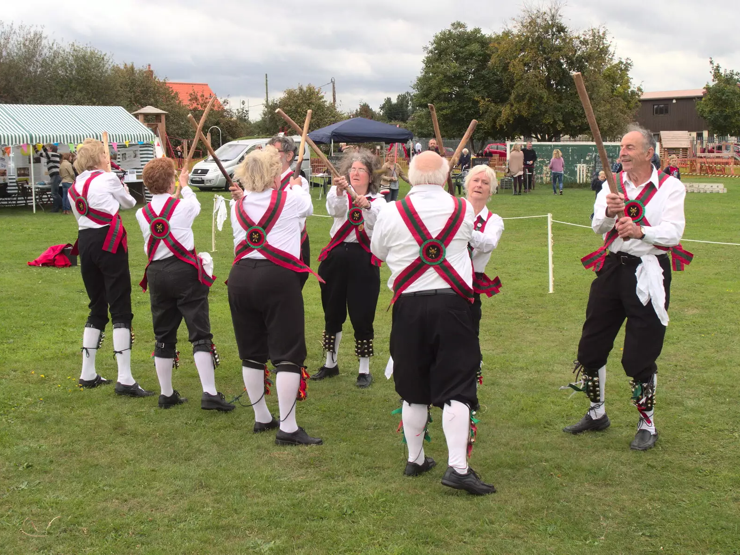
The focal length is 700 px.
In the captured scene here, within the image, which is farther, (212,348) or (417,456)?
(212,348)

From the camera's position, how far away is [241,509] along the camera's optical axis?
3.67 m

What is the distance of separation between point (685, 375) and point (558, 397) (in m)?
1.24

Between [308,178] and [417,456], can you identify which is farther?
[308,178]

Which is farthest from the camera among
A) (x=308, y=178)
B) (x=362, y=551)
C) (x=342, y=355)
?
(x=308, y=178)

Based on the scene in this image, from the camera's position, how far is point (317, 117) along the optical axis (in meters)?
37.2

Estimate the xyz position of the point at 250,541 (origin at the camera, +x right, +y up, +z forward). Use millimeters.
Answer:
(-580, -1274, 3357)

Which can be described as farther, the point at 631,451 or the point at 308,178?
the point at 308,178

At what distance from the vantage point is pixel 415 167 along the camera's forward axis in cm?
383

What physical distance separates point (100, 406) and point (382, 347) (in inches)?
106

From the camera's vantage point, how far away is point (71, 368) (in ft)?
19.9

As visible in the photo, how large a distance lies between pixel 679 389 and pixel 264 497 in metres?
3.45

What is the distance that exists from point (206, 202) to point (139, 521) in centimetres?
1825

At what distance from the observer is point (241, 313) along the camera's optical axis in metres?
4.44

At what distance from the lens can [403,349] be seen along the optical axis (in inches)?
150

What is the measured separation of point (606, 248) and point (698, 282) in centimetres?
568

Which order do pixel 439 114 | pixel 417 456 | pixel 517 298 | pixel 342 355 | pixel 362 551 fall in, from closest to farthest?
pixel 362 551, pixel 417 456, pixel 342 355, pixel 517 298, pixel 439 114

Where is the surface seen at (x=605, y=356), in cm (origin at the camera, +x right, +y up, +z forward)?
(156, -52, 461)

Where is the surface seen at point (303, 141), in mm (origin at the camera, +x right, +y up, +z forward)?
(-503, 1023, 5227)

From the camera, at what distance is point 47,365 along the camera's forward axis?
6.16 metres

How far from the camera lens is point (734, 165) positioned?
35625 mm

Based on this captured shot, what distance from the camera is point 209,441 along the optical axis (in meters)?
4.56

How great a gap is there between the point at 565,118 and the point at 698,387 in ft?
88.7
